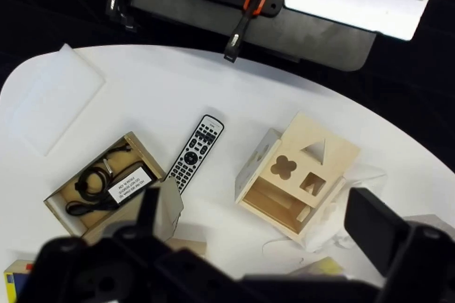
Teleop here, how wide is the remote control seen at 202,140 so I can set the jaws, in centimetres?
5.0
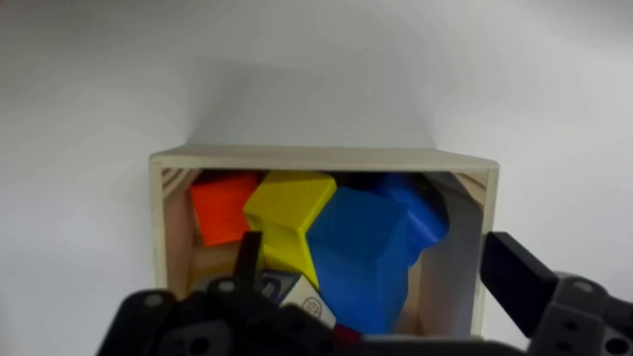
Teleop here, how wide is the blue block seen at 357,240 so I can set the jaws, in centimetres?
4.4
